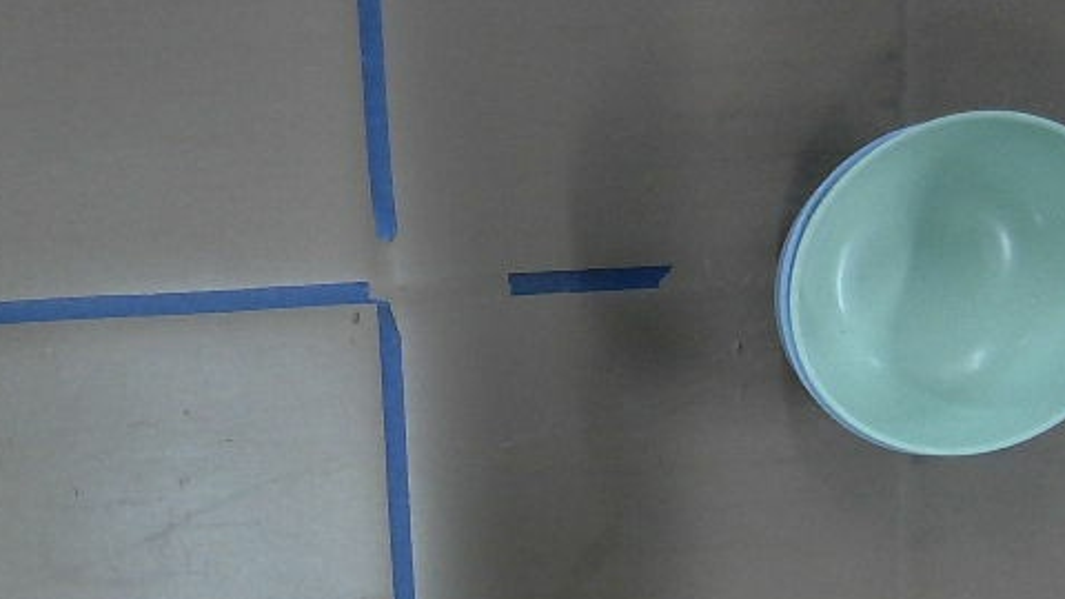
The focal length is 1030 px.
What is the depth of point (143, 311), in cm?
47.0
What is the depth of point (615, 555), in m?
0.489
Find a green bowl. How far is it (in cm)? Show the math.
Location: (966, 273)
Endpoints: (917, 125), (1012, 444)
Span in pixels = √((1012 - 917)² + (444 - 125)²) = 333 px
Actual span ≈ 13.8 cm
Distance = focal length × actual span / span in pixels = 1030 × 13.8 / 333 = 42.7 cm
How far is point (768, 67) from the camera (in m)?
0.459
